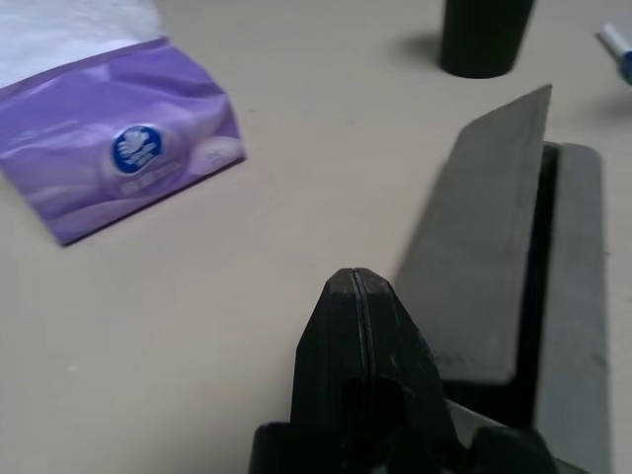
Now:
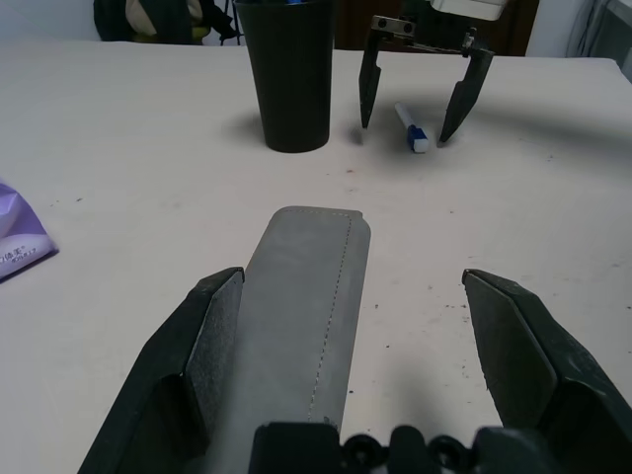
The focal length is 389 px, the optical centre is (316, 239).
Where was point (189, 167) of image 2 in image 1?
[358, 86]
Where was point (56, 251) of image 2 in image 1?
[244, 158]
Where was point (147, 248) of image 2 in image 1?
[329, 164]
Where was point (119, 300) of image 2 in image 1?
[309, 212]
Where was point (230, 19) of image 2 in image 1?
out of view
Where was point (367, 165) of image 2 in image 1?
[566, 98]
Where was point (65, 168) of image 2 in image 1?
[236, 80]
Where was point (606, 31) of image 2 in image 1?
out of view
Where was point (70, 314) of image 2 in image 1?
[265, 218]
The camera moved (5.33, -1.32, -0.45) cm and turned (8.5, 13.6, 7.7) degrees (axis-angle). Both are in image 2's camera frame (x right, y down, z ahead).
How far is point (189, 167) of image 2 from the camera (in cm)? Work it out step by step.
Same point in image 1: (358, 86)
Lens distortion: small
Without the rotation = (358, 86) rotated by (-8.5, -13.6, -7.7) degrees = (249, 151)
Parallax in x = 249 - 189 = 60 px
Pixels from centre = 249 - 316 = -67 px
Depth = (focal length · move right - pixels from centre · move ahead) / parallax = (389 · 5.33 - (-67) · (-0.45)) / 60 = (2073.37 - 30.15) / 60 = 2043.22 / 60 = 34.1 cm
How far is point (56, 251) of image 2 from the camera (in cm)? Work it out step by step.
Same point in image 1: (244, 158)
Lens distortion: small
Without the rotation = (244, 158) rotated by (-8.5, -13.6, -7.7) degrees = (137, 230)
Parallax in x = 137 - 56 = 81 px
Pixels from centre = 137 - 316 = -179 px
Depth = (focal length · move right - pixels from centre · move ahead) / parallax = (389 · 5.33 - (-179) · (-0.45)) / 81 = (2073.37 - 80.55) / 81 = 1992.82 / 81 = 24.6 cm
